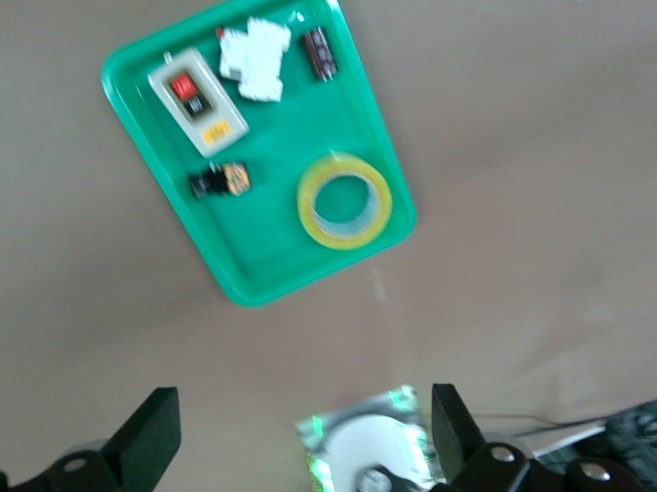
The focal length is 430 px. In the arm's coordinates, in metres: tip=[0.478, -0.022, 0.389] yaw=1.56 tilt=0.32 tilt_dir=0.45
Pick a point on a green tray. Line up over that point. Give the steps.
Green tray: at (251, 238)
Where the gripper would land: (278, 169)
Error right in the image ~ -0.041 m
Error up in the image ~ -0.087 m
Image right, in the arm's axes = (cos(yaw), sin(yaw)) = (cos(1.56), sin(1.56)) = (0.011, 1.000)
Image up, in the arm's axes = (-sin(yaw), cos(yaw)) = (-1.000, 0.011)
Move = error right * image right + error up * image up = -0.041 * (0.011, 1.000) + (-0.087) * (-1.000, 0.011) = (0.087, -0.042) m
Target = tip + move = (0.478, -0.022) + (0.087, -0.042) = (0.565, -0.064) m
Distance to move = sqrt(0.087**2 + (-0.042)**2) = 0.097 m
Lined up already (within 0.02 m)? 0.097 >= 0.02, so no
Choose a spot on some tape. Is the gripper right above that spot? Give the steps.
Tape: at (337, 235)
Where the gripper would land: (278, 169)
Error right in the image ~ 0.065 m
Error up in the image ~ -0.078 m
Image right, in the arm's axes = (cos(yaw), sin(yaw)) = (cos(1.56), sin(1.56)) = (0.011, 1.000)
Image up, in the arm's axes = (-sin(yaw), cos(yaw)) = (-1.000, 0.011)
Move = error right * image right + error up * image up = 0.065 * (0.011, 1.000) + (-0.078) * (-1.000, 0.011) = (0.079, 0.064) m
Target = tip + move = (0.478, -0.022) + (0.079, 0.064) = (0.557, 0.042) m
Distance to move = sqrt(0.079**2 + 0.064**2) = 0.102 m
Lined up (within 0.02 m)? 0.102 >= 0.02, so no
